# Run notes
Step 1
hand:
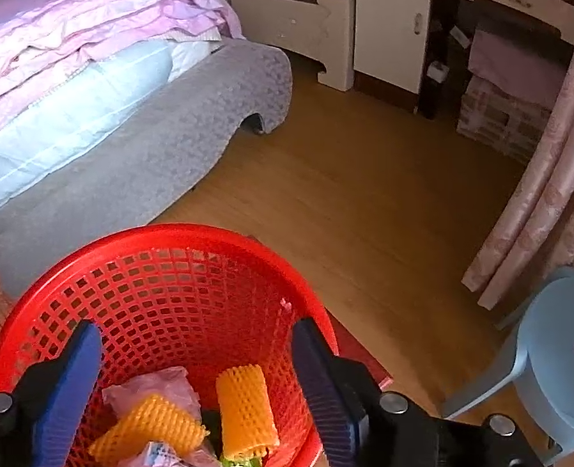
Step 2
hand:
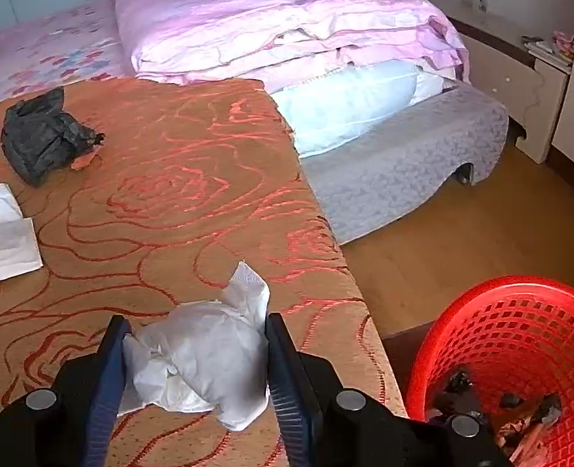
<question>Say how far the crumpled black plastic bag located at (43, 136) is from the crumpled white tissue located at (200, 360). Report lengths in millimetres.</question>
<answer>238 mm</answer>
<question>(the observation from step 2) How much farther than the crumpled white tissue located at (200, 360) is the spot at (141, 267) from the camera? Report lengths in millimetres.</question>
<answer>111 mm</answer>
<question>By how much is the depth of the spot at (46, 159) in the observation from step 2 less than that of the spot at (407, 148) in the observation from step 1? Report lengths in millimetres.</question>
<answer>998 mm</answer>
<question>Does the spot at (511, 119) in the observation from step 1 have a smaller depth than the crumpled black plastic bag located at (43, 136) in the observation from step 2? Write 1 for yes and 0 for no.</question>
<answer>0</answer>
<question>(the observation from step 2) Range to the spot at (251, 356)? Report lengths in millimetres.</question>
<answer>107 mm</answer>
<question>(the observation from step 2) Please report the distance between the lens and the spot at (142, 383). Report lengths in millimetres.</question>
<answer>96 mm</answer>
